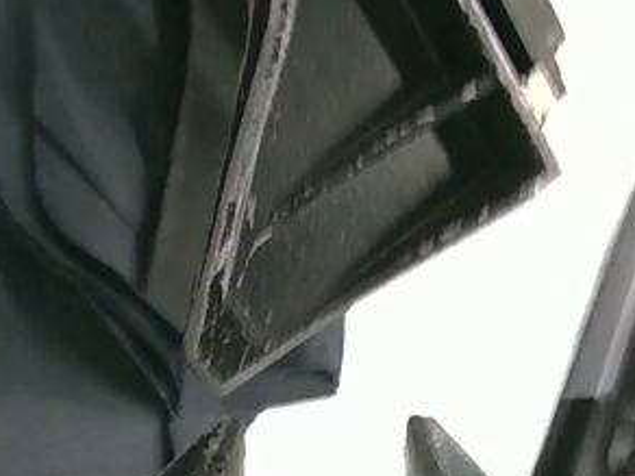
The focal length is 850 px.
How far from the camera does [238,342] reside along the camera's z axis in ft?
0.568

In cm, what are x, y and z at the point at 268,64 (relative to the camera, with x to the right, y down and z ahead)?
(-0.9, -3.1, 15.8)

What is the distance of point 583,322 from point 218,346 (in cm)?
32.1

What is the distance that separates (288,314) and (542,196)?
278 mm

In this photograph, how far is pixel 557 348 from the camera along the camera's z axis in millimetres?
420

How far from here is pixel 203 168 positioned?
0.737ft

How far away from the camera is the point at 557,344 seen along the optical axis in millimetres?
420

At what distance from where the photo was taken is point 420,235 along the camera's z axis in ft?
0.584

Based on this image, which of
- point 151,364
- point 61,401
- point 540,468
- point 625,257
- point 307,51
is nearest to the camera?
point 307,51

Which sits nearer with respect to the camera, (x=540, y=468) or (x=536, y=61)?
(x=536, y=61)

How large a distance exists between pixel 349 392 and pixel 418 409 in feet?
0.144

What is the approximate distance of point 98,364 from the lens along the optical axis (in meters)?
0.210

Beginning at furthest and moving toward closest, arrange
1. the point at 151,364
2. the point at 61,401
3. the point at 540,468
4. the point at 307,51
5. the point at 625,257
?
the point at 625,257 → the point at 540,468 → the point at 151,364 → the point at 61,401 → the point at 307,51

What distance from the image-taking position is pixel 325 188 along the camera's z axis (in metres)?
0.173

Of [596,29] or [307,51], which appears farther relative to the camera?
[596,29]

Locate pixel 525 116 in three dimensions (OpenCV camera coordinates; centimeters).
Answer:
(4.0, -2.3, 16.7)

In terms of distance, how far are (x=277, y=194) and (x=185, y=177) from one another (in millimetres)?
59

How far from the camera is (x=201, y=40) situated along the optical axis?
22.2 centimetres

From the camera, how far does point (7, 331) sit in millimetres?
193

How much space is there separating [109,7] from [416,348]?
0.543 ft

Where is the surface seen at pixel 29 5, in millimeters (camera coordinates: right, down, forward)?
(-68, -55, 209)

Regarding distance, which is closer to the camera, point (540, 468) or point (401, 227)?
point (401, 227)
